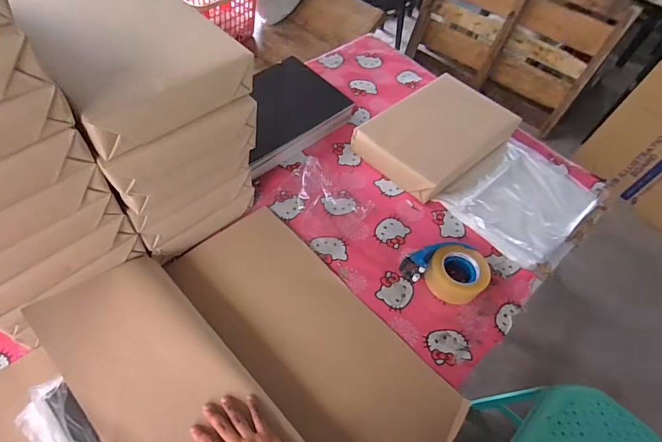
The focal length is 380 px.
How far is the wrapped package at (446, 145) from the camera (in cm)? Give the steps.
Endpoints: (352, 148), (520, 120)
Actual size ≈ 45.7 cm
Size in pixels = √((520 − 352)² + (148 − 120)²) = 170 px
Depth = focal length × actual size / size in pixels = 380 × 45.7 / 170 = 102.2 cm
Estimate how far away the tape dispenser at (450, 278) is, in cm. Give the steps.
Endpoints: (401, 274), (491, 274)
Actual size ≈ 19.3 cm
Size in pixels = 491 − 401 = 90 px
Depth = focal length × actual size / size in pixels = 380 × 19.3 / 90 = 81.5 cm
